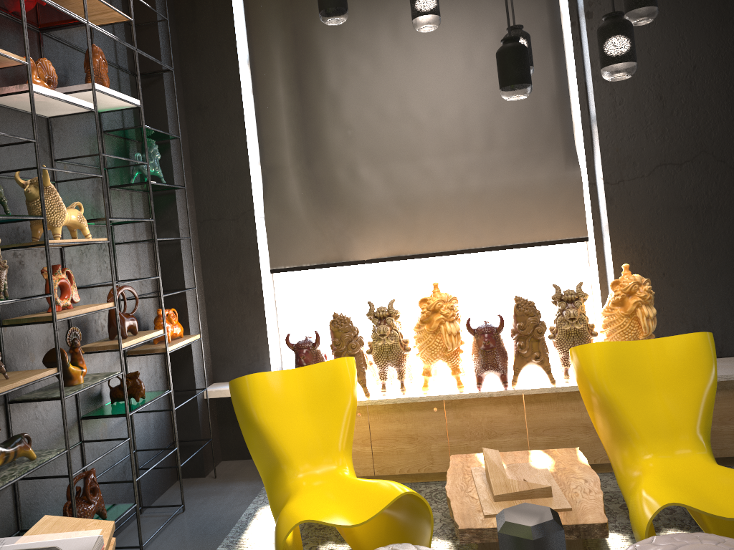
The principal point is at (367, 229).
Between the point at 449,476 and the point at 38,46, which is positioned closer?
the point at 449,476

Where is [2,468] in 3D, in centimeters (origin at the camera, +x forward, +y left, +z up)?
(254, 146, -96)

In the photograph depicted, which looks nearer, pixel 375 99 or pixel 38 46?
pixel 38 46

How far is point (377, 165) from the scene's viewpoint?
14.3 ft

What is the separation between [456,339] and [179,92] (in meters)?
2.60

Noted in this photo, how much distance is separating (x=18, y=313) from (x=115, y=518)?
3.57 ft

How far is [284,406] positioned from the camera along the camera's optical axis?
3.08m

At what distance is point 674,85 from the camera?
12.8 feet

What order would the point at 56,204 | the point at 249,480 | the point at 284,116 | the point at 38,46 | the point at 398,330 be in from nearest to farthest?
1. the point at 56,204
2. the point at 38,46
3. the point at 398,330
4. the point at 249,480
5. the point at 284,116

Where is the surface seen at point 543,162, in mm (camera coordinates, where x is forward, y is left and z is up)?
(4212, -1174, 445)

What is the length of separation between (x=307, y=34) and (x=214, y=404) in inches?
106

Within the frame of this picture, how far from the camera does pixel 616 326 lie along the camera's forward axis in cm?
351

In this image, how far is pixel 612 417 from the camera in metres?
2.86

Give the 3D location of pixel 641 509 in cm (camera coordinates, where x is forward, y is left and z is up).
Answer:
(234, -102, -104)

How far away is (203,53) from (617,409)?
11.6 feet

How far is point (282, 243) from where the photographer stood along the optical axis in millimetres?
4467

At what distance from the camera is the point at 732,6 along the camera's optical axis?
3.84 meters

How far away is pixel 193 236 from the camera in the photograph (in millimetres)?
4484

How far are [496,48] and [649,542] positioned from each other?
3105mm

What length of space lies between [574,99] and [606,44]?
216 cm

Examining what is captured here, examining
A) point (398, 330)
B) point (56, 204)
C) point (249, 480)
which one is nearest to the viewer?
point (56, 204)

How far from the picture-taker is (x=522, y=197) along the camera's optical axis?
4.23 metres

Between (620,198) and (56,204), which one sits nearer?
(56,204)
